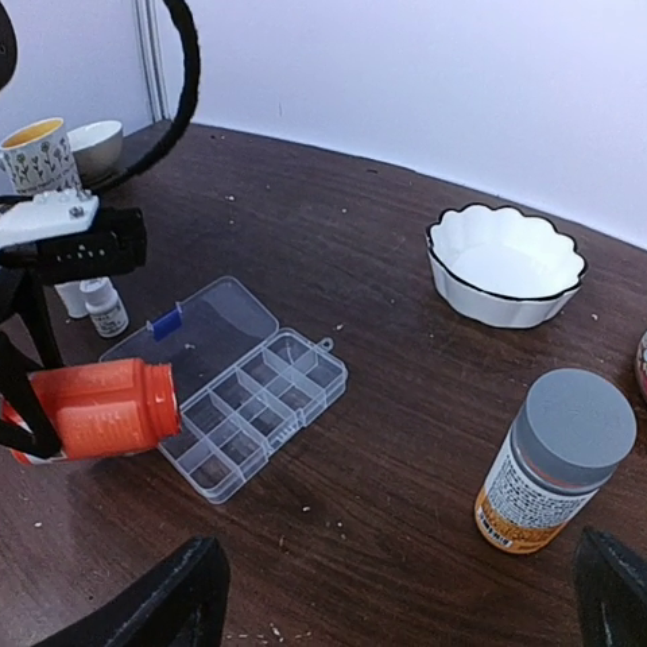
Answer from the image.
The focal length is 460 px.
Prompt: In pixel coordinates, is x of the grey-capped bottle near x=557, y=460 minus x of the uncapped orange bottle near x=93, y=407 positive or negative?
Response: positive

Prompt: Sliding the uncapped orange bottle near x=93, y=407 straight sideways in the image until it meets the grey-capped bottle near x=557, y=460, which direction would it travel: left or right?
Response: right

